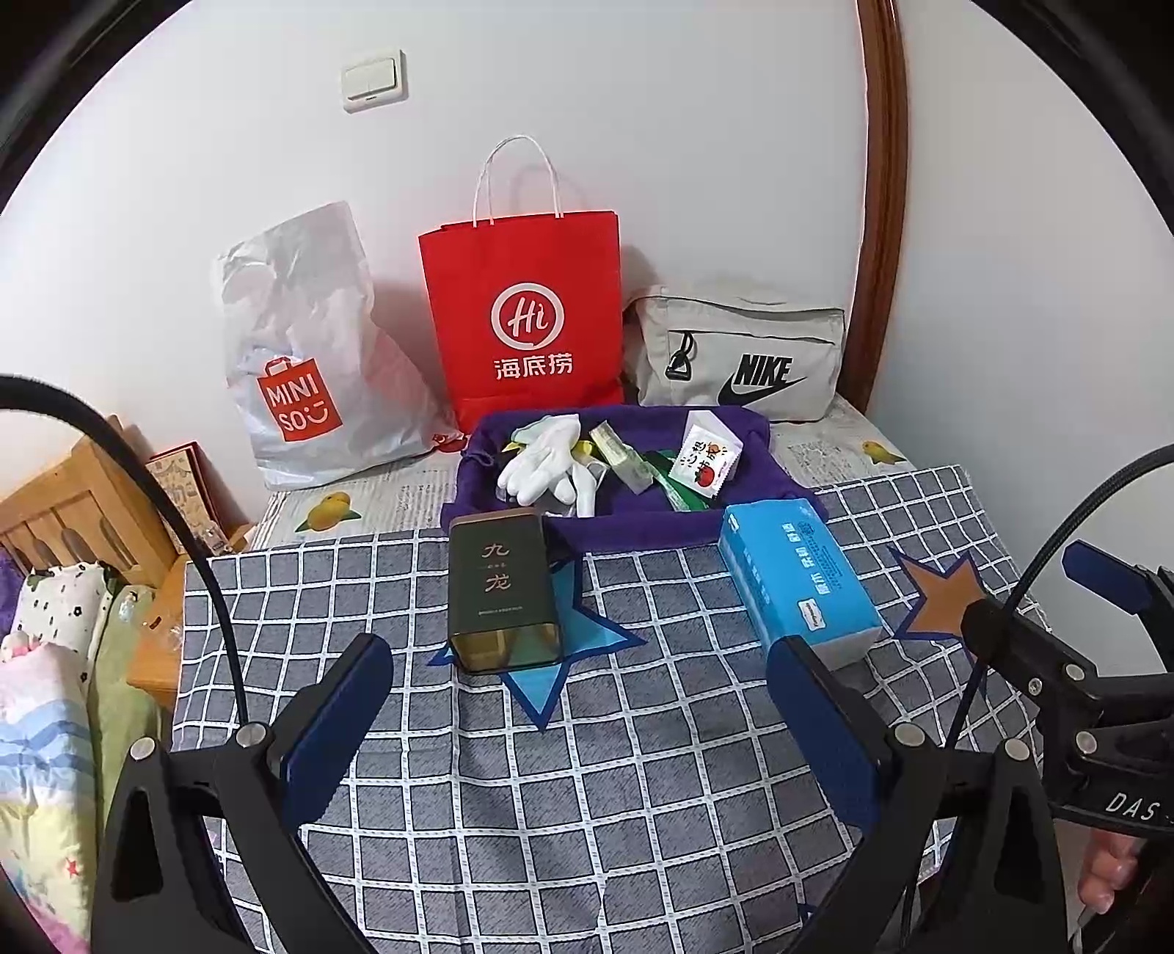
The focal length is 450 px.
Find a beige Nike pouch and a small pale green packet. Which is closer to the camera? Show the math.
Beige Nike pouch: at (742, 357), depth: about 54.2 cm
Small pale green packet: at (621, 456), depth: about 45.1 cm
Compare the depths: 45.1 < 54.2
Closer to the camera: small pale green packet
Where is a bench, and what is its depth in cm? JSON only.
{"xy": [587, 807], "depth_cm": 25.3}
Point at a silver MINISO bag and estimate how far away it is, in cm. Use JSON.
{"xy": [316, 352], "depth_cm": 39.3}
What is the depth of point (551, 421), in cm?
49.7
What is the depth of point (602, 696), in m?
0.315
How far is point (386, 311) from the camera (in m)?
0.578
